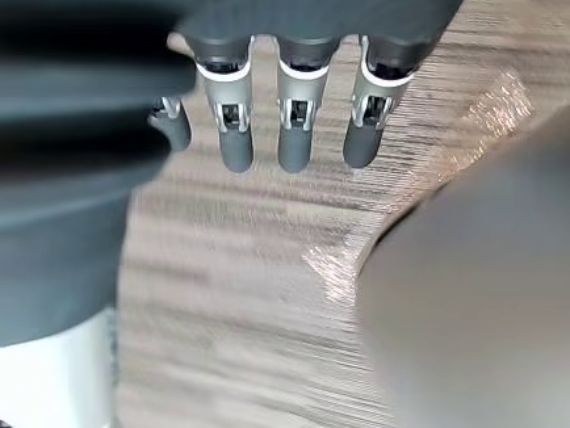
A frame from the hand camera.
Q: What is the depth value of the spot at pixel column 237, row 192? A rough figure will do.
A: about 0.66m
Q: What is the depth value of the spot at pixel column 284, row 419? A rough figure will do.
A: about 0.66m
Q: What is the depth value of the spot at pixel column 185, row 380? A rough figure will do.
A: about 0.70m
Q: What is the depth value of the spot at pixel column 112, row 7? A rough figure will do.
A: about 0.05m
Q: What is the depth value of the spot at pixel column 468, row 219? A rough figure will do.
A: about 0.14m
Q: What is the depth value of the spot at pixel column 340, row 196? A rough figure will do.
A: about 0.62m
